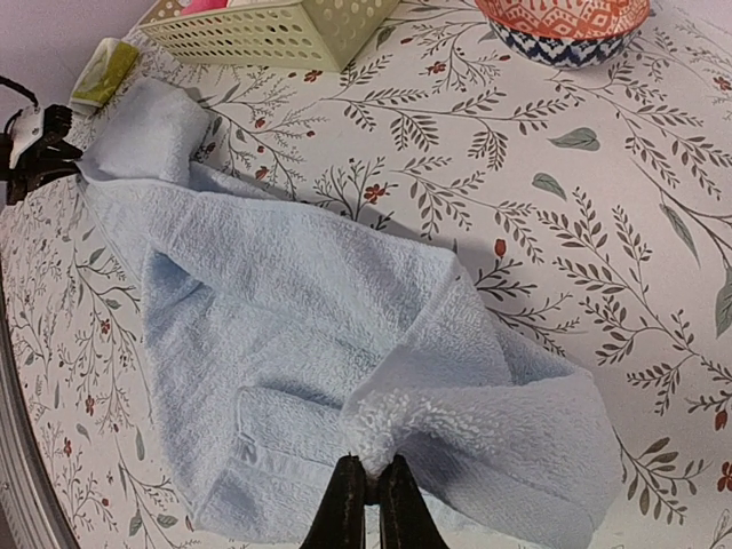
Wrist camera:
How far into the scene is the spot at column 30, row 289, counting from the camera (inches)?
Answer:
15.1 in
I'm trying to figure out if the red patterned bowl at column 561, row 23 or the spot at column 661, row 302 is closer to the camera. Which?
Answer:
The spot at column 661, row 302
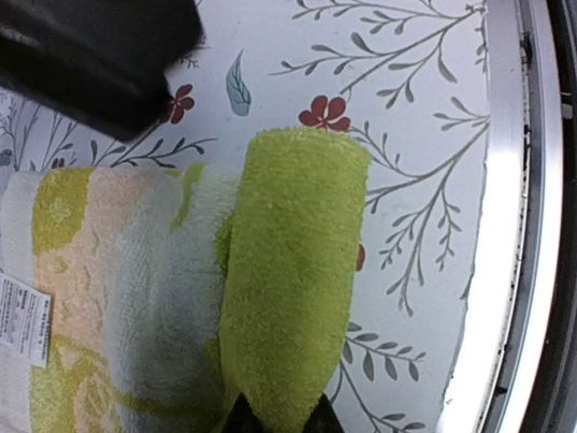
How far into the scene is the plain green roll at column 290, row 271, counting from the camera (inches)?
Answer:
3.3 in
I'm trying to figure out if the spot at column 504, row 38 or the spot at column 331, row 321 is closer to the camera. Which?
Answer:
The spot at column 331, row 321
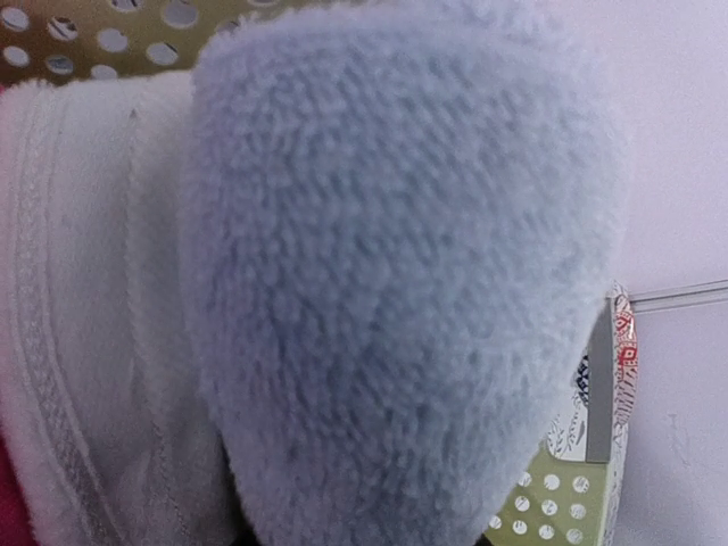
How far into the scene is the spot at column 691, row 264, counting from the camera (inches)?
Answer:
16.5 in
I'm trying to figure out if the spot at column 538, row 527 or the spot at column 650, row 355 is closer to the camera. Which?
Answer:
The spot at column 538, row 527
